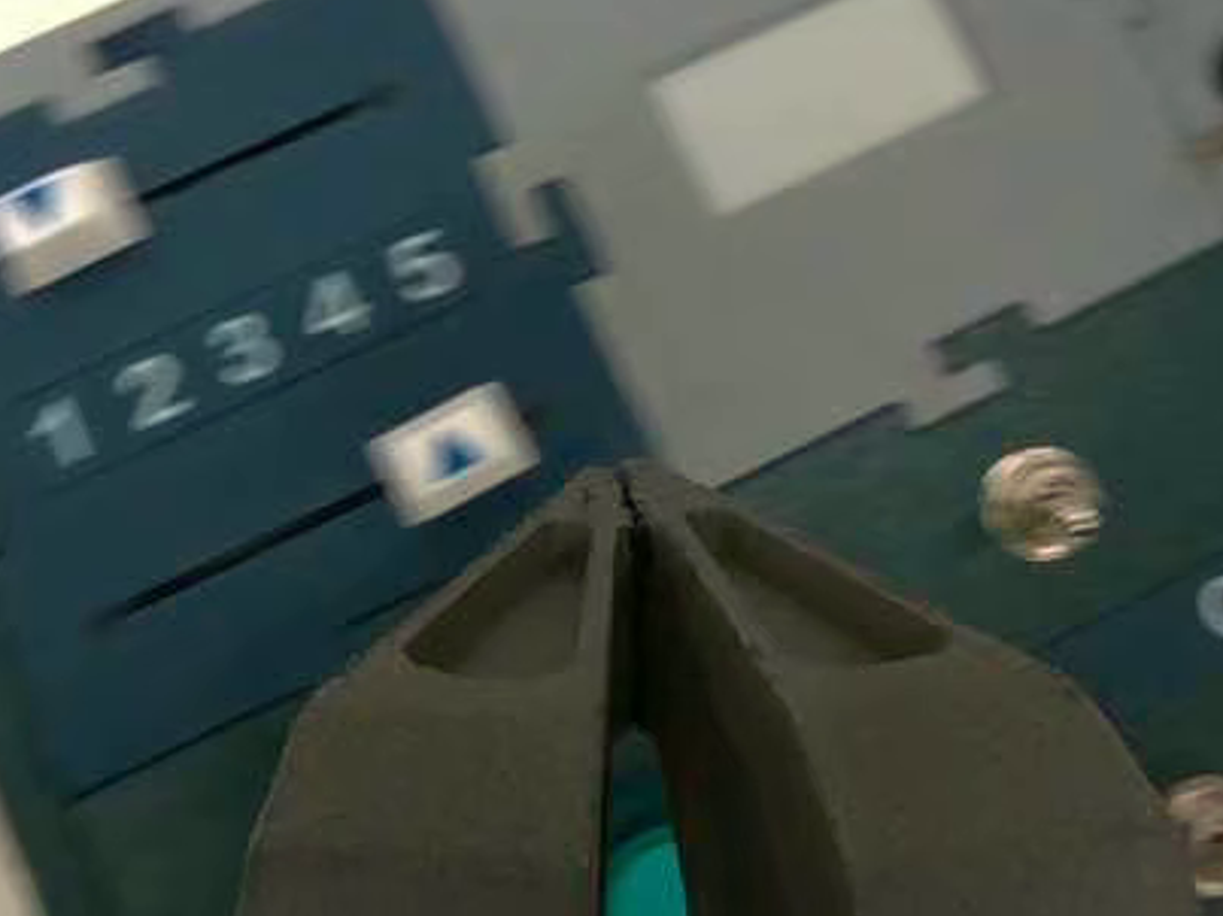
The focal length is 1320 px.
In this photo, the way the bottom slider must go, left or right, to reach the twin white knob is left.
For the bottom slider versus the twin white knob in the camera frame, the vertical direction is down.
